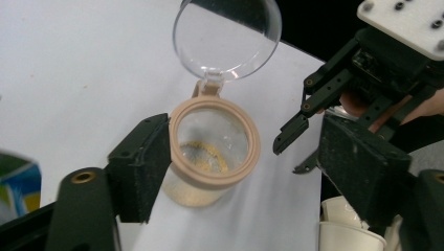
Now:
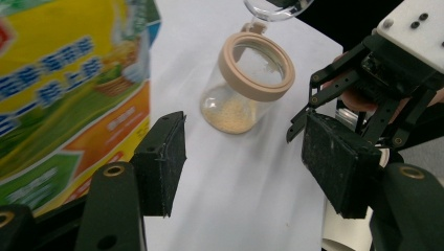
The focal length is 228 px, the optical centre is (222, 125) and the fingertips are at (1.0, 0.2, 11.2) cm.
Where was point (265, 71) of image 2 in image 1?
[228, 142]
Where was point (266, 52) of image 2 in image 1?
[226, 116]
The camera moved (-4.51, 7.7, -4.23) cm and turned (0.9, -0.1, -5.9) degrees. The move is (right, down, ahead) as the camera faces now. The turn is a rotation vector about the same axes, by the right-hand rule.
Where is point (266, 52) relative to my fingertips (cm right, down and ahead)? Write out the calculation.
Match in image 1: (226, 116)
Lens distortion: small
Without the rotation = (226, 116) rotated by (-0.9, 0.1, 5.9) degrees = (227, 120)
Shift in y = 120 - 52 = 68 px
Pixels from centre = 120 - 125 = -5 px
Depth = (focal length * move down - pixels from centre * move ahead) / shift = (228 * 7.7 - (-5) * (-4.23)) / 68 = (1755.6 - 21.15) / 68 = 1734.45 / 68 = 25.5 cm
Right of the camera = (x - centre x) * depth / focal length = (266 - 222) * 25.5 / 228 = 4.9 cm
Down from the camera = (y - centre y) * depth / focal length = (52 - 125) * 25.5 / 228 = -8.2 cm
Offset = (right, down, depth) - fingertips = (4.9, -8.2, 25.5) - (1.0, 0.2, 11.2) = (3.9, -8.4, 14.3) cm
Would the fingertips close on that exact spot? no
